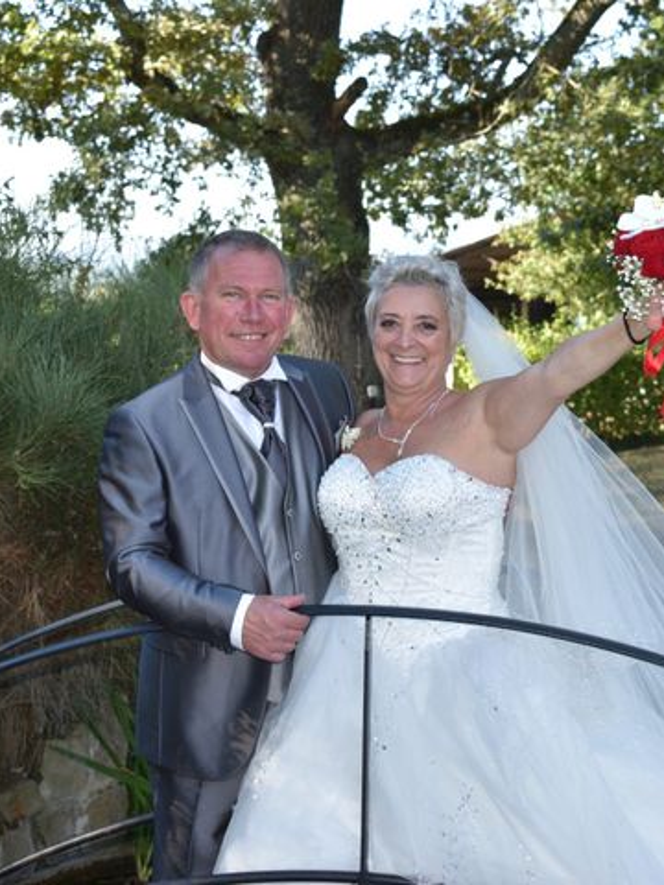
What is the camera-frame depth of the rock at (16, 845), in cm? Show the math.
Opposite edges: (29, 821), (1, 865)
Physical span parallel to the image plane ~ 20.5 cm
Apparent span = sqrt((29 - 1)**2 + (865 - 821)**2) = 52 px
Focal length ~ 1430 px
Depth = focal length * physical span / apparent span = 1430 * 20.5 / 52 = 563.8 cm
